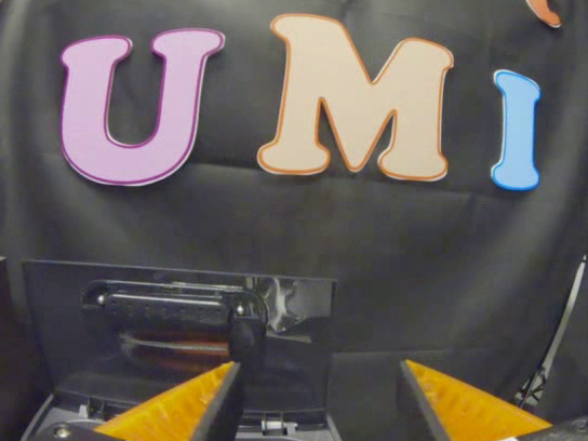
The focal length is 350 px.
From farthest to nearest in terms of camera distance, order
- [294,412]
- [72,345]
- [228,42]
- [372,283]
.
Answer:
[372,283], [228,42], [294,412], [72,345]

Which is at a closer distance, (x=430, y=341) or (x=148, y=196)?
(x=148, y=196)

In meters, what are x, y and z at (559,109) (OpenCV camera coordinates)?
(0.564, -0.281, 0.570)

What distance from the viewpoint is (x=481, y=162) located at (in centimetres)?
56.5

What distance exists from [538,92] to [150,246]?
0.80 meters

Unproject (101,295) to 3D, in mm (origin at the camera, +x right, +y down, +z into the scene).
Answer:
(-188, 81, 299)

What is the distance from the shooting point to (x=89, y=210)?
49.4 cm

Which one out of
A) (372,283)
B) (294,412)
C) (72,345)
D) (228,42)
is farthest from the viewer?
(372,283)

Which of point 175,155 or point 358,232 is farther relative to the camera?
point 358,232

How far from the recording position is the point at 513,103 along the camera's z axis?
21.73 inches

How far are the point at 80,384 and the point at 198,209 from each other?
32.9cm

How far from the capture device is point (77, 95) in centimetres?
45.1

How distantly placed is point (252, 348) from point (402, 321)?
0.36m

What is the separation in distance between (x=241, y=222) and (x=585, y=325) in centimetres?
91.8

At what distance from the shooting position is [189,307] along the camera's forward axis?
0.31 meters

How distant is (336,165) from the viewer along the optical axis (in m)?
0.53

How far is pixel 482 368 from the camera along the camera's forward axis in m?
0.65

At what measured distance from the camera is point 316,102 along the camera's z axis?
0.50 meters

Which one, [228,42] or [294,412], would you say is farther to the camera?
[228,42]

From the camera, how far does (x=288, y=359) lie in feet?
1.10

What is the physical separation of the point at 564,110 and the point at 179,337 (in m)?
0.85

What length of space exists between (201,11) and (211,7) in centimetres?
1.7

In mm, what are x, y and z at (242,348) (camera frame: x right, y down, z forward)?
(-53, 144, 326)
